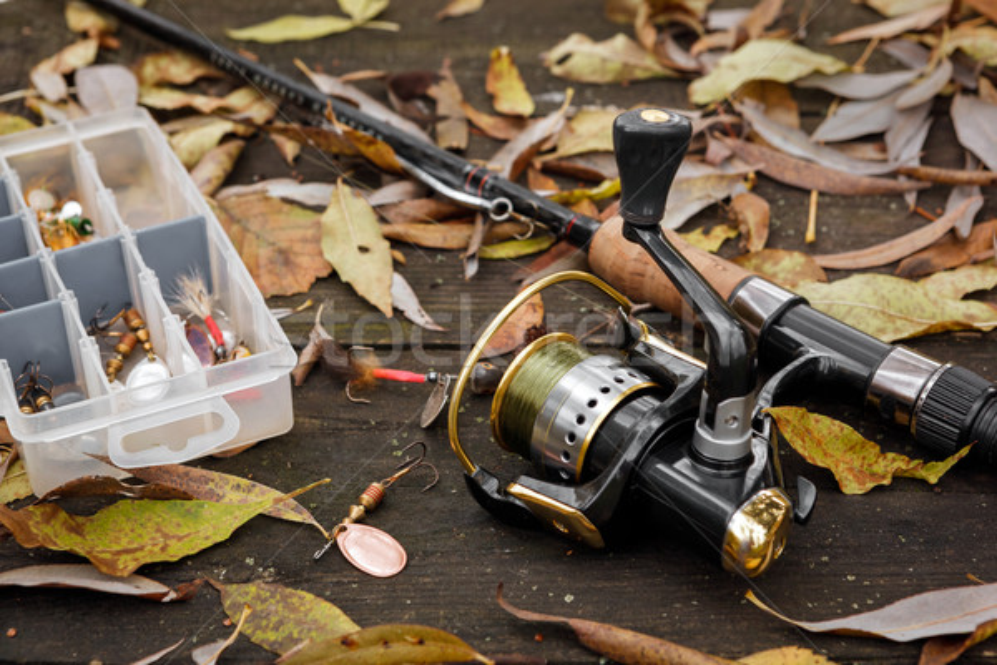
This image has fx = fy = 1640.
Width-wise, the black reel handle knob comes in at 1.8 centimeters.
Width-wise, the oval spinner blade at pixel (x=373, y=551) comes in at 1.3 centimeters.
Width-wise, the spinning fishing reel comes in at 11.9 centimeters.
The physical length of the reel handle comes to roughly 10.4 centimeters.
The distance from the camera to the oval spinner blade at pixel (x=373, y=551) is 51.5 centimeters.
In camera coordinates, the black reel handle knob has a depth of 46.7 centimeters.
